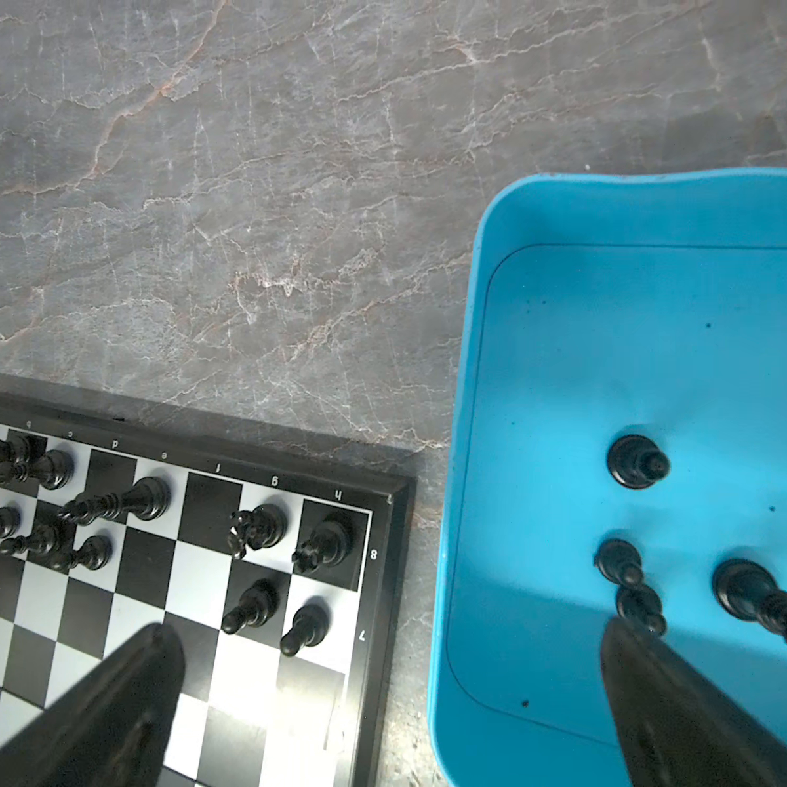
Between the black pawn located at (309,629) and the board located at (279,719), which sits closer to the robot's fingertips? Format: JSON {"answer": "black pawn"}
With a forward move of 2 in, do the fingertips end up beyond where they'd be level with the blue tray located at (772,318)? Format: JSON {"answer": false}
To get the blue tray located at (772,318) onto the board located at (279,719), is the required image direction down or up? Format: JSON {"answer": "down"}
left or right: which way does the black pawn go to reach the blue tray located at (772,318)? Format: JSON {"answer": "right"}
